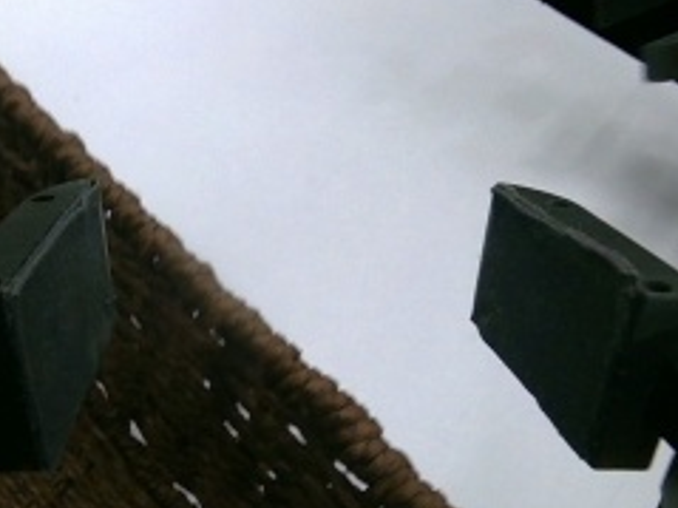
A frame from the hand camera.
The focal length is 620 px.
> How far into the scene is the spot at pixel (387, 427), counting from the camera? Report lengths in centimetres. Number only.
26.7
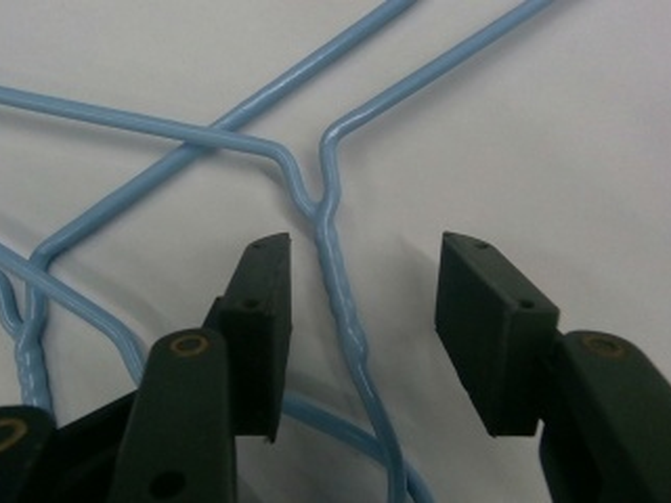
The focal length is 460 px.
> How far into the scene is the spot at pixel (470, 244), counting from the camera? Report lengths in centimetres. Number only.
9.0
